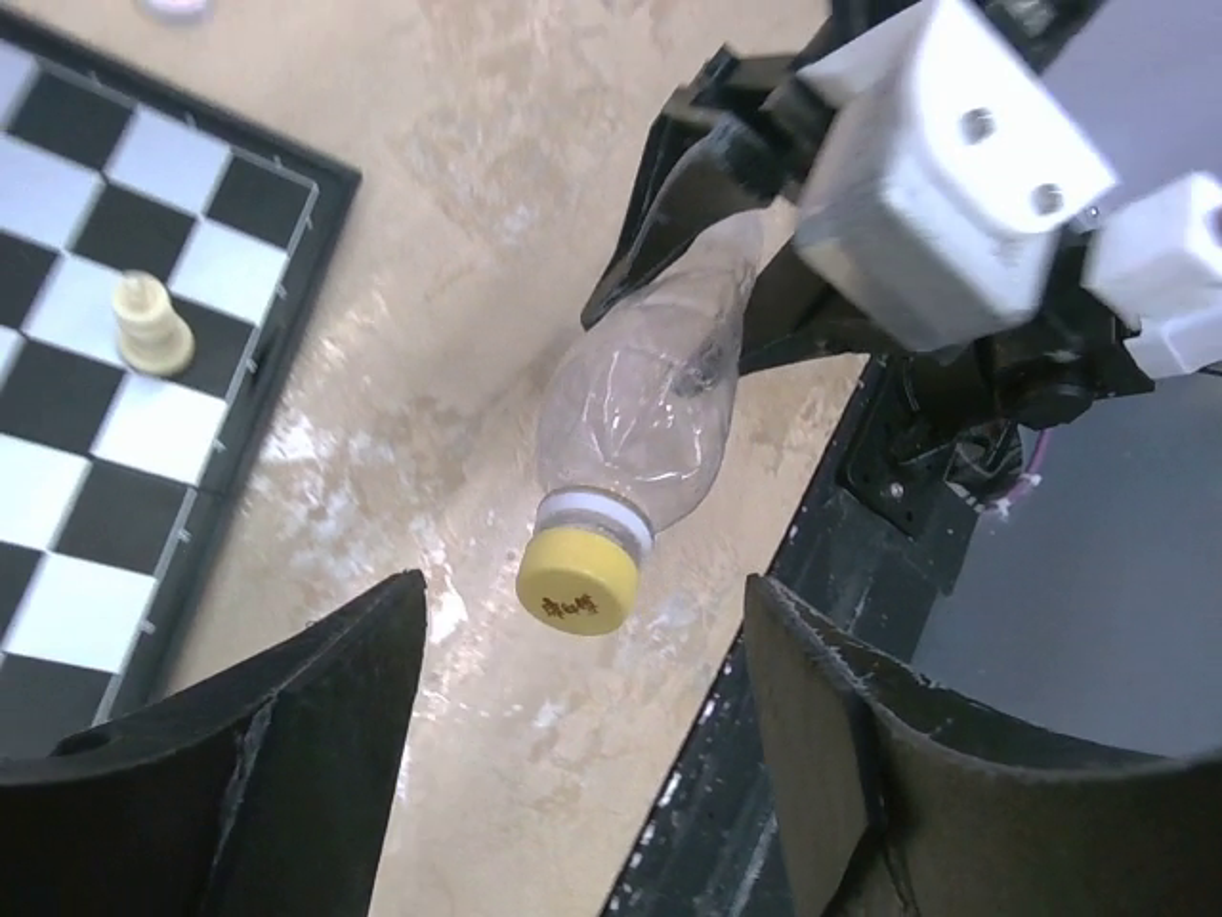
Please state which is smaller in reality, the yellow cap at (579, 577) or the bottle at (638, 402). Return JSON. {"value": "yellow cap"}
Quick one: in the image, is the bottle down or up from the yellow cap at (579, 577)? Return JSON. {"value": "up"}
